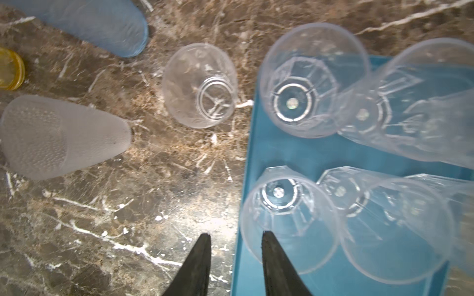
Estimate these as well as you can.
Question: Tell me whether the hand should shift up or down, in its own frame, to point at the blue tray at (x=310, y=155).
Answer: down

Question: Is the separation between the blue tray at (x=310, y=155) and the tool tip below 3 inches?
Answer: no

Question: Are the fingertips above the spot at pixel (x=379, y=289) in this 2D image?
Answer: yes

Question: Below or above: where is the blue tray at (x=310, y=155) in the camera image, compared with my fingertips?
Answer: above

